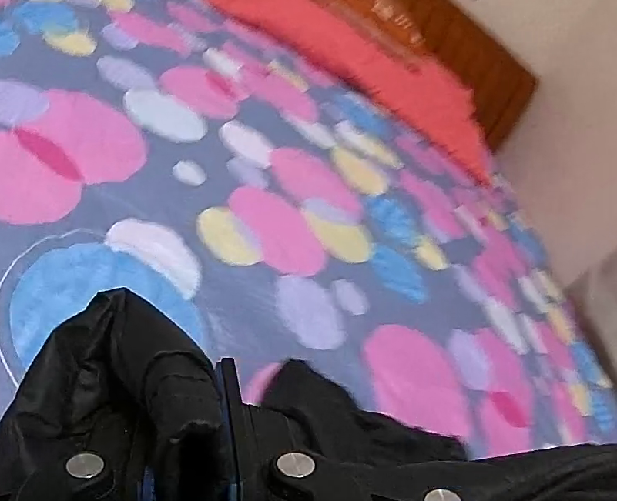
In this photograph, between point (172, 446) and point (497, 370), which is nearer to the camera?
point (172, 446)

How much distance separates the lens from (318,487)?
0.233 feet

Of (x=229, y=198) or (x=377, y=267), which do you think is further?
(x=377, y=267)

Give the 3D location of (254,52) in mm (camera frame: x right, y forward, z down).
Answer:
(-94, 901, -400)

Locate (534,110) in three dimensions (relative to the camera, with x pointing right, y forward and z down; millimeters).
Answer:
(887, 1612, -516)

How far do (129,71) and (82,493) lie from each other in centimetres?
58.9

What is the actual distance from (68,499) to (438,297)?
58.9 cm

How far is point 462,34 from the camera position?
150.7 cm

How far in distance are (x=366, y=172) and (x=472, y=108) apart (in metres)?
0.937

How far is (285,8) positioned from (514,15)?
3.245 feet

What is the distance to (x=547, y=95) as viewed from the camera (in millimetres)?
1563

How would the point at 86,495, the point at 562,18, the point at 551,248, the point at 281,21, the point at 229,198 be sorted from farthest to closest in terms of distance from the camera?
the point at 562,18
the point at 551,248
the point at 281,21
the point at 229,198
the point at 86,495

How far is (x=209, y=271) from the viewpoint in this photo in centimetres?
38.7

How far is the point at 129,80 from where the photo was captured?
1.753 ft

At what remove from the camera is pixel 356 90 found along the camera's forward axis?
44.73 inches

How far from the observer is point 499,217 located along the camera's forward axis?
45.41 inches

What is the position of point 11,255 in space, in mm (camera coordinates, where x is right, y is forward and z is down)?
(-194, 269, 3)

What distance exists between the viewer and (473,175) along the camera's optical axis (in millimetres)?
1236

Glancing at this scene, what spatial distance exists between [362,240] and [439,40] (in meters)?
1.239

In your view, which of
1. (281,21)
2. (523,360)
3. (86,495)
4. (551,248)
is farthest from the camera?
(551,248)

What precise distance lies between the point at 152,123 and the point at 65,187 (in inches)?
6.87

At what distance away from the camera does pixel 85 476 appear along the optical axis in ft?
0.212

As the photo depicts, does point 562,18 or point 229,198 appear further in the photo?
point 562,18
